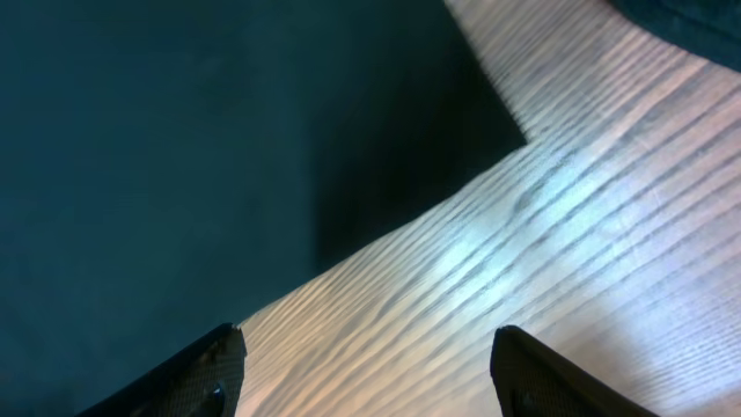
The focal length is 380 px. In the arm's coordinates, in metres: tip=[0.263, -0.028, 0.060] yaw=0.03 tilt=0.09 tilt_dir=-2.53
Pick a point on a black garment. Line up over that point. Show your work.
Black garment: pixel (235, 132)
Going straight down, the gripper lands at: (380, 210)
Error right in the picture ≈ -0.058 m
Error up in the picture ≈ 0.032 m
Picture right, in the arm's axes = (cos(yaw), sin(yaw)) = (cos(0.03), sin(0.03)) = (1.000, 0.030)
Picture up, in the arm's axes = (-sin(yaw), cos(yaw)) = (-0.030, 1.000)
Move = error right × picture right + error up × picture up = -0.058 × (1.000, 0.030) + 0.032 × (-0.030, 1.000) = (-0.059, 0.030) m
Goal = tip + move = (0.263, -0.028) + (-0.059, 0.030) = (0.204, 0.002) m
Length of the move = √((-0.059)² + 0.030²) = 0.066 m
Lined up before moving (within 0.02 m)? 0.066 ≥ 0.02, so no
